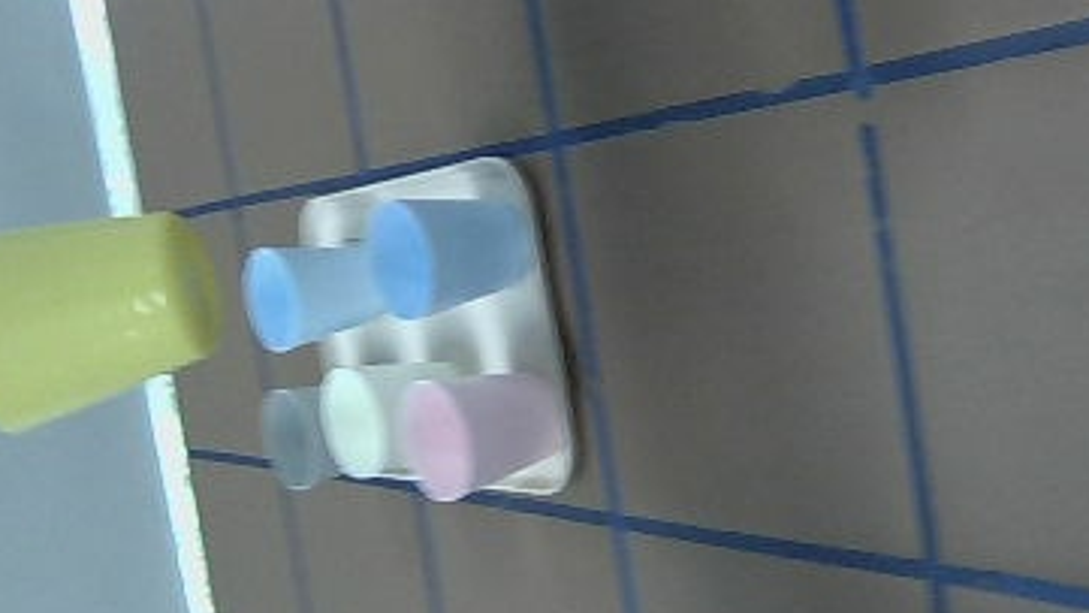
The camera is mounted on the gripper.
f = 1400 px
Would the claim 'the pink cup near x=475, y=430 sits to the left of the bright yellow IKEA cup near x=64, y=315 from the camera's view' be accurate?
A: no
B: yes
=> A: no
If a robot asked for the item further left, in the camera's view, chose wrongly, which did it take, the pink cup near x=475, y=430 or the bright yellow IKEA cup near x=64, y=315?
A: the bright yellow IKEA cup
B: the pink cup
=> B: the pink cup
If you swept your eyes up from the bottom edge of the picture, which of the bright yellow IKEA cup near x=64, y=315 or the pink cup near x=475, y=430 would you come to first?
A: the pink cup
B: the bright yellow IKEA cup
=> A: the pink cup
